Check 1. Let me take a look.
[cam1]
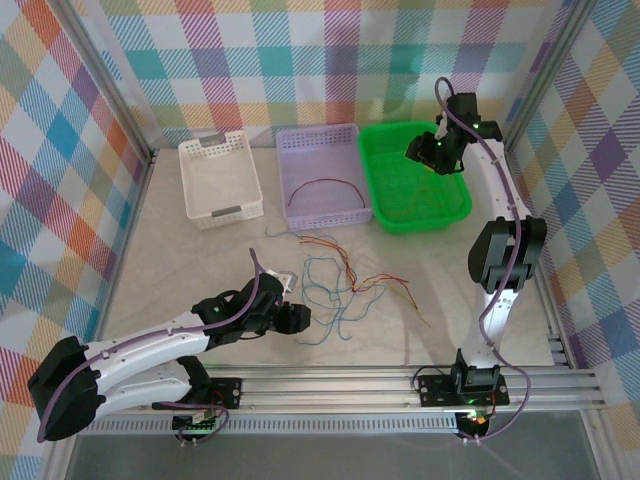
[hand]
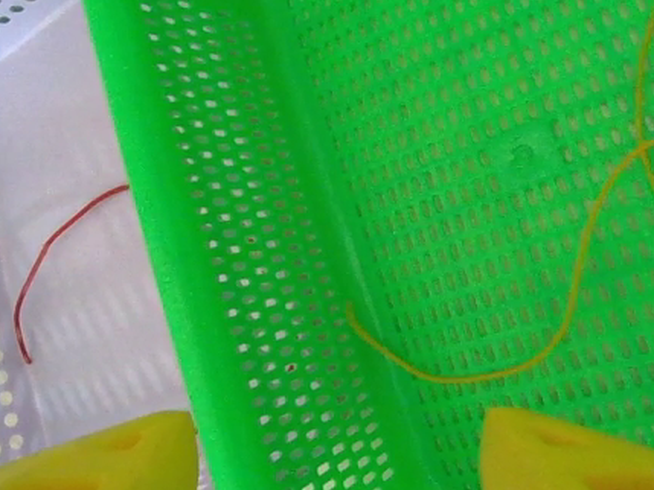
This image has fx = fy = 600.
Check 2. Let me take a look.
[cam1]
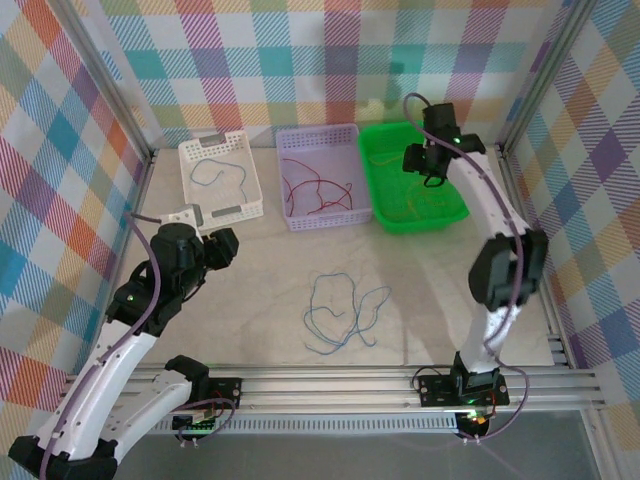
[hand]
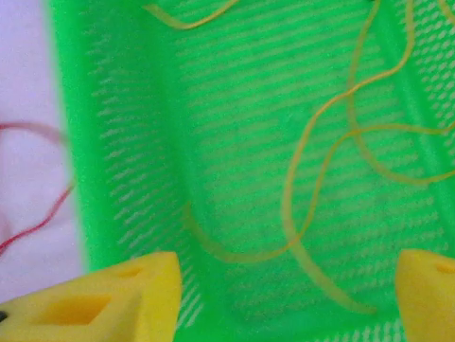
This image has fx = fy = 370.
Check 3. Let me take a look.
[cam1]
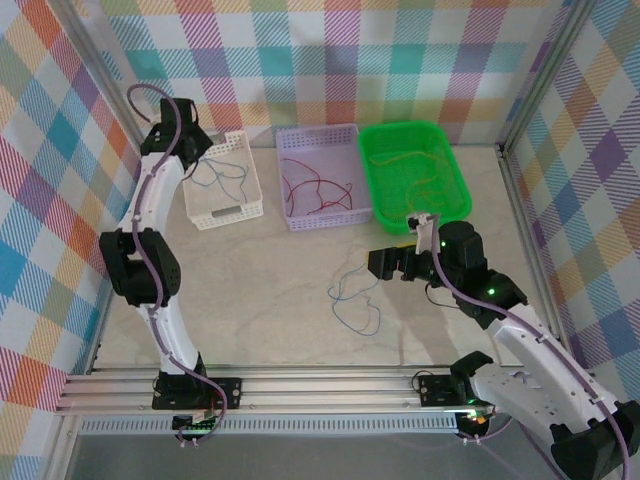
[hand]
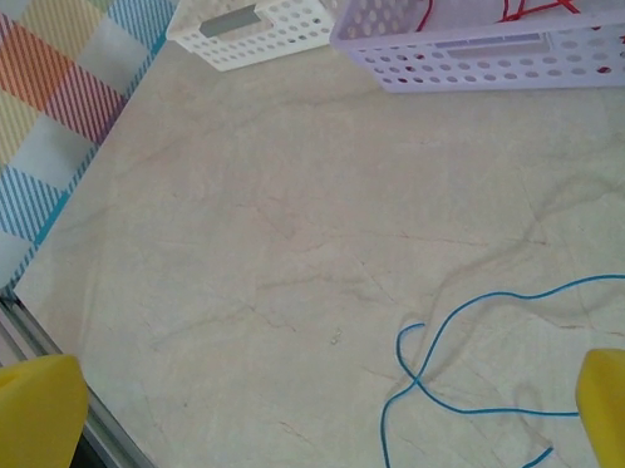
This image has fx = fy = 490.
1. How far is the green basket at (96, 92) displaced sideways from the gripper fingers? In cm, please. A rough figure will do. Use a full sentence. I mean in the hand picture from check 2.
In the left-right direction, the green basket at (96, 92) is displaced from the claw by 12 centimeters left.
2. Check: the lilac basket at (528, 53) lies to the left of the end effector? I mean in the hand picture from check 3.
No
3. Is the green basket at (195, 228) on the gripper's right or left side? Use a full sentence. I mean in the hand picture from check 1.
To line up with the green basket at (195, 228), the gripper must shift left.
